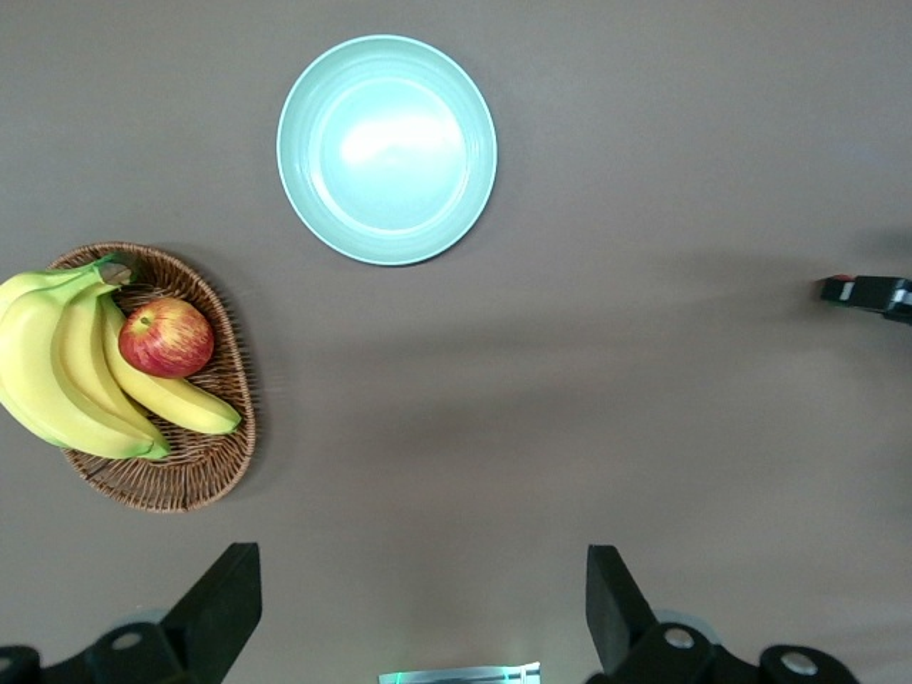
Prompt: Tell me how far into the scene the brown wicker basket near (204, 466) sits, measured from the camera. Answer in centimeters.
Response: The depth is 58.3 cm.

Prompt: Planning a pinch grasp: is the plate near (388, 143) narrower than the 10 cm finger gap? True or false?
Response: false

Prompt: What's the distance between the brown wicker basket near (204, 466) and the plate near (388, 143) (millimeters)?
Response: That's roughly 383 mm.

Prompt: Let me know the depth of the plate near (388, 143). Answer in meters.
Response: It's 0.512 m away.

